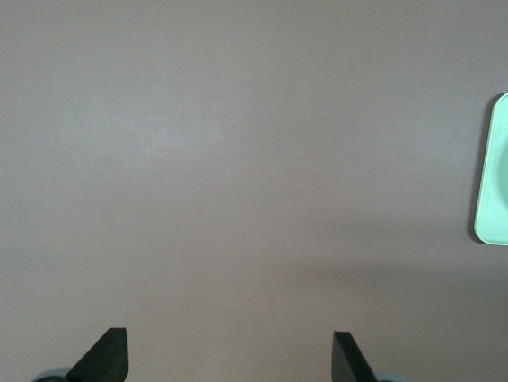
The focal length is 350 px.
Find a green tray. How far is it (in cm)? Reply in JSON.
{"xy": [503, 220], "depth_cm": 61.6}
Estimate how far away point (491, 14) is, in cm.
58.0
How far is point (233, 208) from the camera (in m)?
0.631
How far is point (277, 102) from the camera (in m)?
0.606
